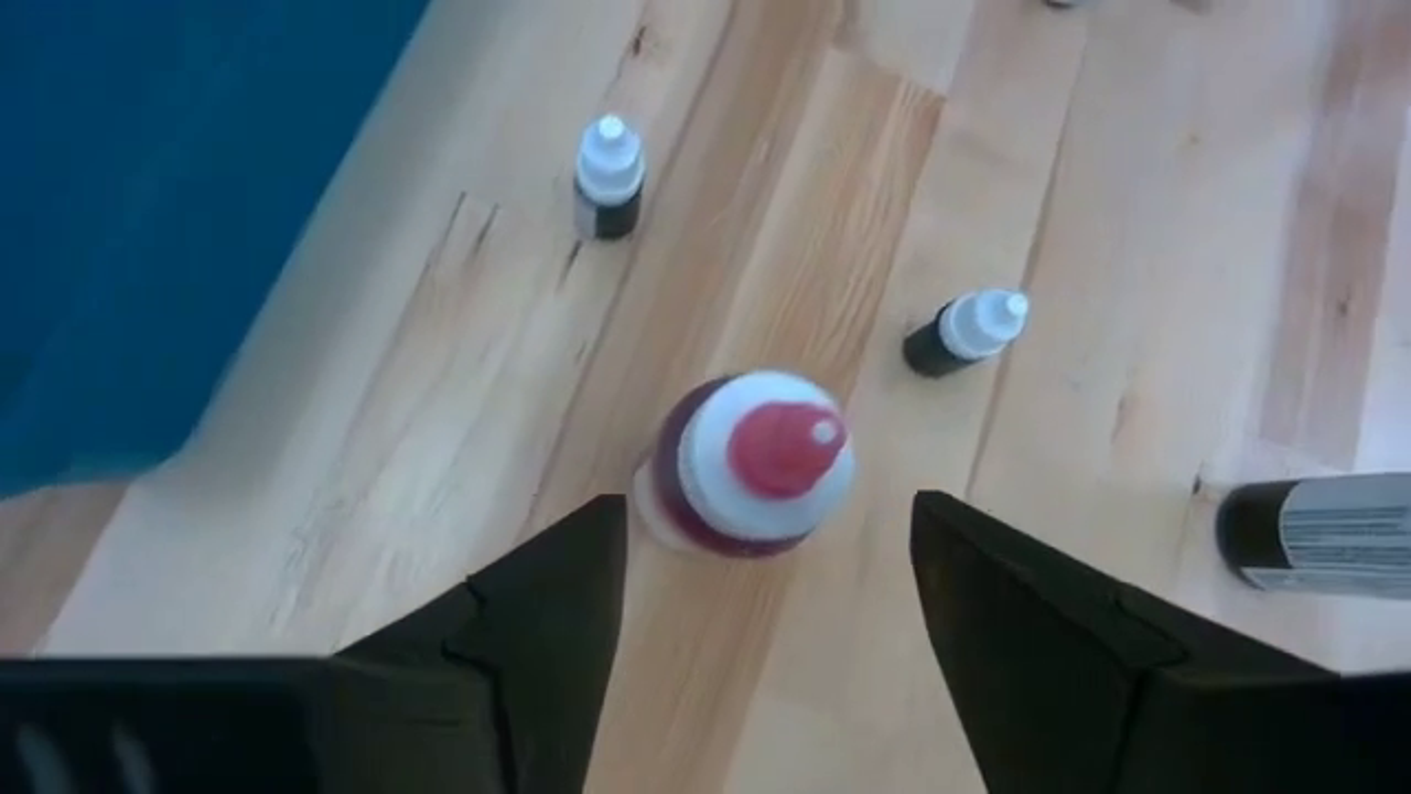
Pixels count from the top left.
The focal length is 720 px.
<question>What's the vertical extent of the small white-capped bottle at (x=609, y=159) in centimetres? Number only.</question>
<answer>4.8</answer>
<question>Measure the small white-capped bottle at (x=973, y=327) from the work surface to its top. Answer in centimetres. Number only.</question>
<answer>4.9</answer>
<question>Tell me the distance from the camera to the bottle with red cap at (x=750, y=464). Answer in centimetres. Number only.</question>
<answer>11.2</answer>
